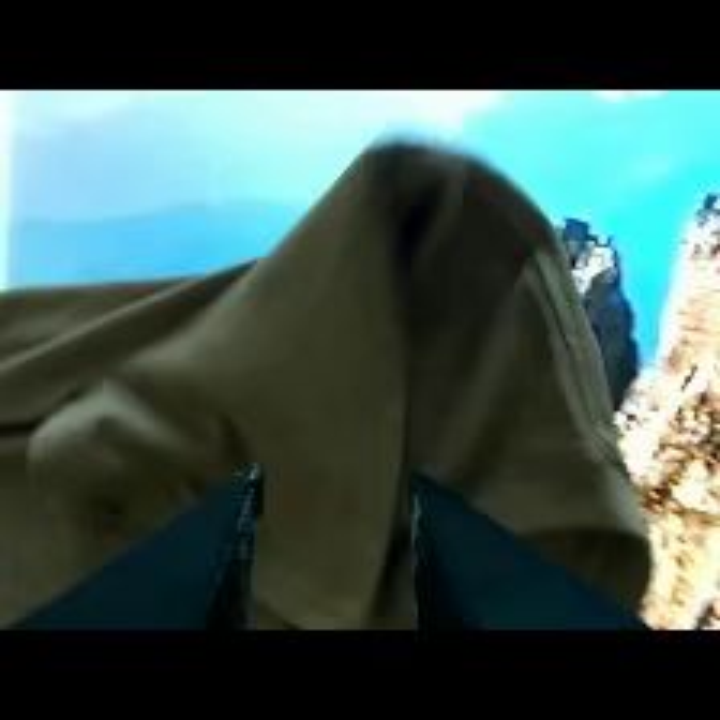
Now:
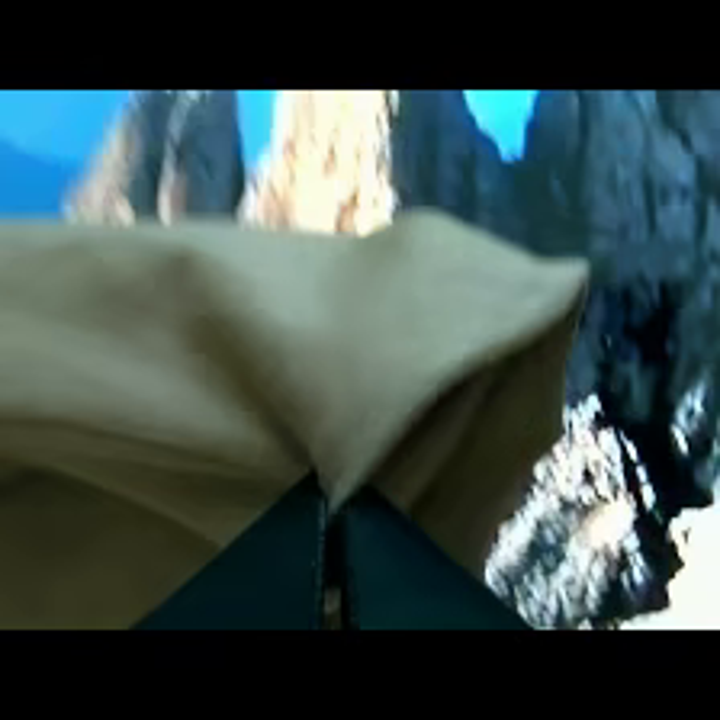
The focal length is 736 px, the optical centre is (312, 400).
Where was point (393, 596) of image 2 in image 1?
on the gripper
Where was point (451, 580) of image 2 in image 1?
on the gripper
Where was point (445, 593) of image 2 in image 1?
on the gripper
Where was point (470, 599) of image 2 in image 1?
on the gripper
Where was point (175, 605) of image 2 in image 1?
on the gripper
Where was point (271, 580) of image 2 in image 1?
on the gripper
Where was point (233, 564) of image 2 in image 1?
on the gripper
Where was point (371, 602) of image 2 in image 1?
on the gripper
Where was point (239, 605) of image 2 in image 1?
on the gripper
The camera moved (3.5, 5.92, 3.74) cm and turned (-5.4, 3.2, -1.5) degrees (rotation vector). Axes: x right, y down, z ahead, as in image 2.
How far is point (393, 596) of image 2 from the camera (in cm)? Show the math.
In image 1: it moves with the camera, so can't triangulate
Depth by eye: about 10.7 cm
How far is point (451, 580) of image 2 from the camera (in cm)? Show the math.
In image 1: it moves with the camera, so can't triangulate
Depth by eye: about 11.2 cm
